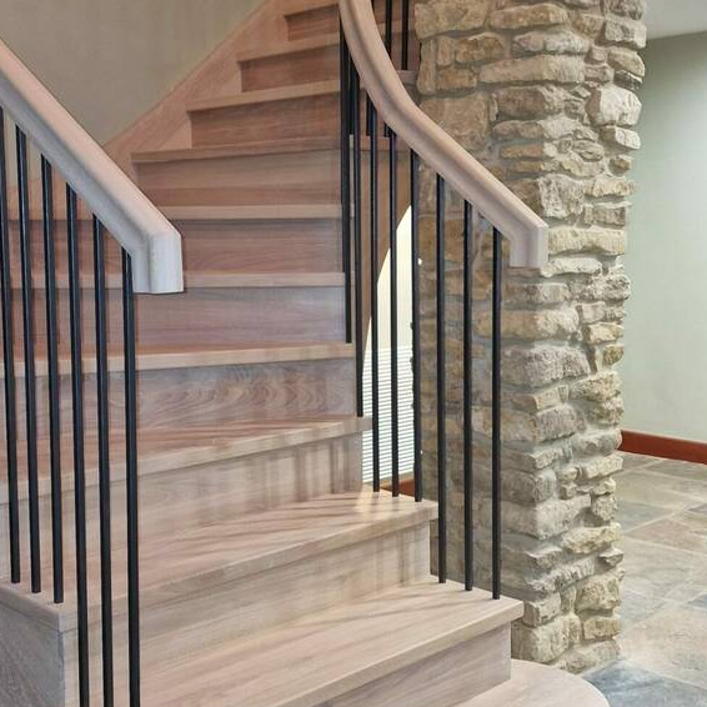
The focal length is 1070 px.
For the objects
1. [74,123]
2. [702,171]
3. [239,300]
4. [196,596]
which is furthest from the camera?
[702,171]

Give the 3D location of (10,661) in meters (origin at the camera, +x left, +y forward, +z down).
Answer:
(0.66, 2.01, 0.59)

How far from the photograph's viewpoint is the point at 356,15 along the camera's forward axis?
105 inches

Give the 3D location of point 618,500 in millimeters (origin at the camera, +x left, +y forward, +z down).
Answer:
(-1247, 5119, 693)

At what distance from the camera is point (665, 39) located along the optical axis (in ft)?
19.2

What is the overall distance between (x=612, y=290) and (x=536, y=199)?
45 cm

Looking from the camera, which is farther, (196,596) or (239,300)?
(239,300)

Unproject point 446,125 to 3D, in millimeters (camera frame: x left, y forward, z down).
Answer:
(-261, 3049, -645)

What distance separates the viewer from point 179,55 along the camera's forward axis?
3.91 metres

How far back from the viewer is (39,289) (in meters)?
2.69

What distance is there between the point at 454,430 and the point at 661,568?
1448 mm

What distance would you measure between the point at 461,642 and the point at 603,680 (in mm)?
988

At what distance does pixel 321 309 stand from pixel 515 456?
0.67 m

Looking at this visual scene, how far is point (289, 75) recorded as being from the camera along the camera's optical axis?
148 inches

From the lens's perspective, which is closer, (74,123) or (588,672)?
(74,123)

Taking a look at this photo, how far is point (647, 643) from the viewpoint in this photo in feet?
11.1

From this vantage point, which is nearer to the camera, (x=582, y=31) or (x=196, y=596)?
(x=196, y=596)

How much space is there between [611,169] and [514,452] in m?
0.86

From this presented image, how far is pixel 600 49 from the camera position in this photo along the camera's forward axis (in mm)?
3004

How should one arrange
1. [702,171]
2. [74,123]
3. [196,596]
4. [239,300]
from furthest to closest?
[702,171] > [239,300] > [196,596] > [74,123]

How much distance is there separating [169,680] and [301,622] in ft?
1.26

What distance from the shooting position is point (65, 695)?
1.89m

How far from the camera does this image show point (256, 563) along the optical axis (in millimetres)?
2159
